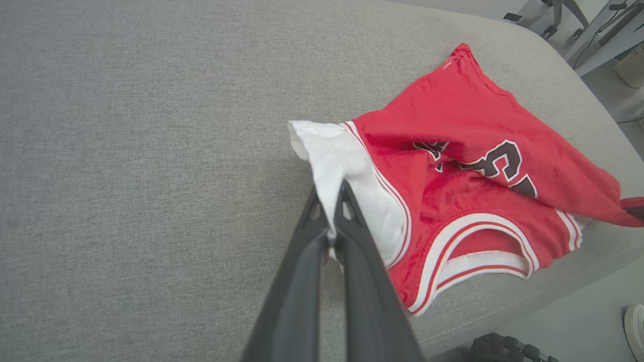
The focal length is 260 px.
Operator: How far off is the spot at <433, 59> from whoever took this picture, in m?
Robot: About 0.359 meters.
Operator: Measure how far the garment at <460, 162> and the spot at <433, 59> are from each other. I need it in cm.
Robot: It comes to 17.6 centimeters.
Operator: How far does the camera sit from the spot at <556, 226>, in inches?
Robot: Close to 11.2 inches.
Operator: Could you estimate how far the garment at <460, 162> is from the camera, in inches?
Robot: It's 10.7 inches away.
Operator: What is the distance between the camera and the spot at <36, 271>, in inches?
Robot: Somewhere near 6.4 inches.
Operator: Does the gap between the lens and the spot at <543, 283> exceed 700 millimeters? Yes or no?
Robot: No
